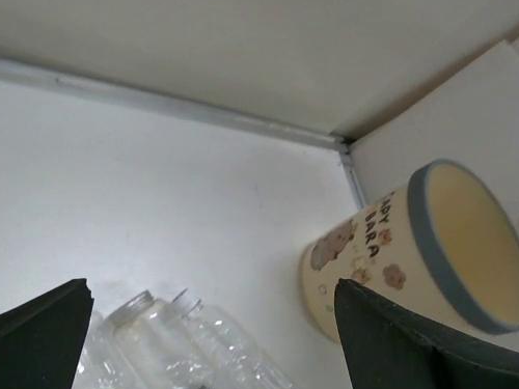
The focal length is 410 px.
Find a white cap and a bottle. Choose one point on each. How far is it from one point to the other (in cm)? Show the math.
White cap: pixel (184, 302), depth ≈ 49.1 cm
Bottle: pixel (231, 351), depth ≈ 49.1 cm
Offset in the image plane ≈ 8.3 cm
Depth offset = 49.1 - 49.1 = 0.0 cm
Straight-line distance = √(offset in the image plane² + depth offset²) = √(8.3² + 0.0²) = 8.3 cm
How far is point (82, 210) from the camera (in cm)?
50.9
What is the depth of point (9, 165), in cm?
47.9
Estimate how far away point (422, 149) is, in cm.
82.6
